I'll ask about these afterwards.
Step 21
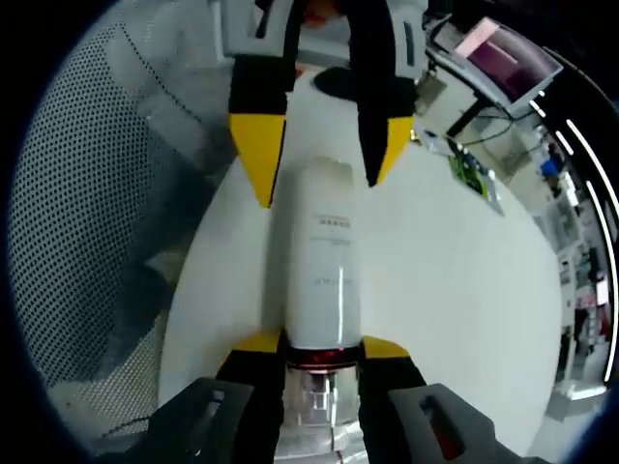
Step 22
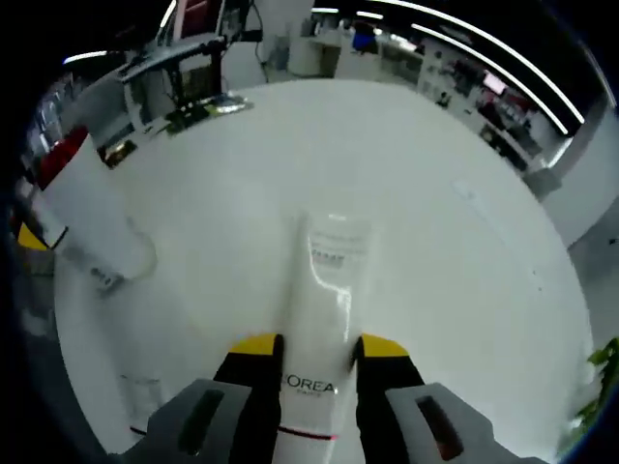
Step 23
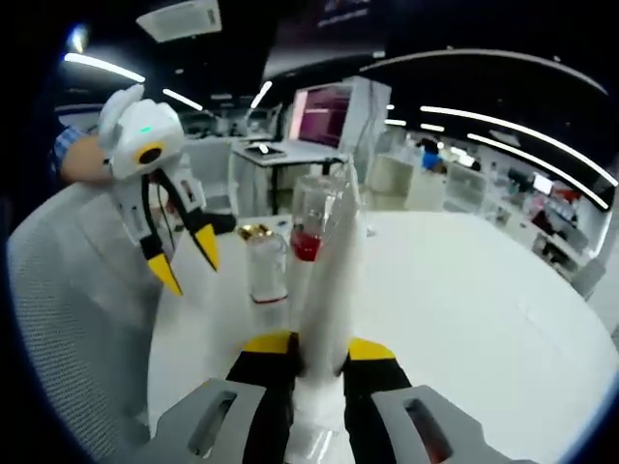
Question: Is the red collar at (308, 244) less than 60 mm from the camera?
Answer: Nope

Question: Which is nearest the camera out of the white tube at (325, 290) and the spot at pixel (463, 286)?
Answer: The white tube at (325, 290)

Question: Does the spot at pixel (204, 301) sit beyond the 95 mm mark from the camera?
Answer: Yep

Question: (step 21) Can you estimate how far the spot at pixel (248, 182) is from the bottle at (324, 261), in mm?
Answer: About 97 mm

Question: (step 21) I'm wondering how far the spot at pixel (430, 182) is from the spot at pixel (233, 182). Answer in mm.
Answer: About 220 mm

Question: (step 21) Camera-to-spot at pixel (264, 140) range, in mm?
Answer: About 74 mm

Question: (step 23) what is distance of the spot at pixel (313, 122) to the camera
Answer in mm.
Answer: About 635 mm

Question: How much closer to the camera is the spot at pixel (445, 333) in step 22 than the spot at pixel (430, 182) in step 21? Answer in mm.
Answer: 74 mm

